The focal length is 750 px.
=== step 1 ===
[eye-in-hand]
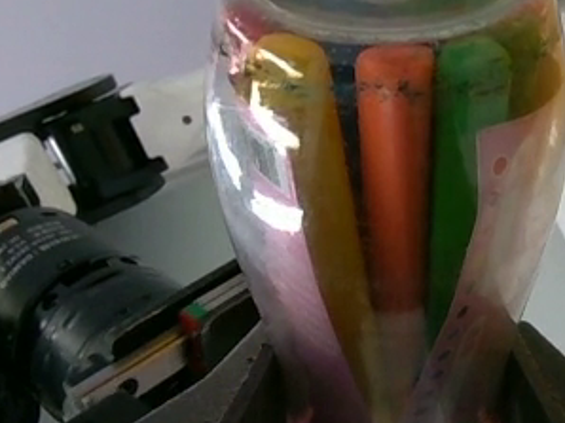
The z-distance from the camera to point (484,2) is 8.0 cm.
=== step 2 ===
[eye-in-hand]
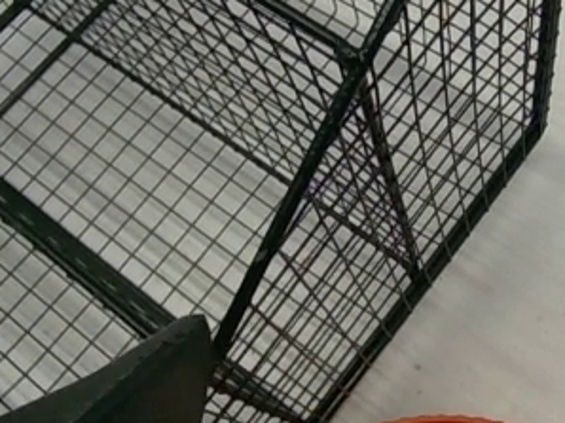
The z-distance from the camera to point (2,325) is 37.3 cm.
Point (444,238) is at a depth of 31.5 cm.
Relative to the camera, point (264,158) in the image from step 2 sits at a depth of 37.1 cm.
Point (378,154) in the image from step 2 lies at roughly 19.8 cm from the camera.
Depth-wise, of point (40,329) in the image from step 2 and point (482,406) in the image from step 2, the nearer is point (482,406) in the image from step 2.
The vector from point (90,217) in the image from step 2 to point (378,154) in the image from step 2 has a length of 21.9 cm.
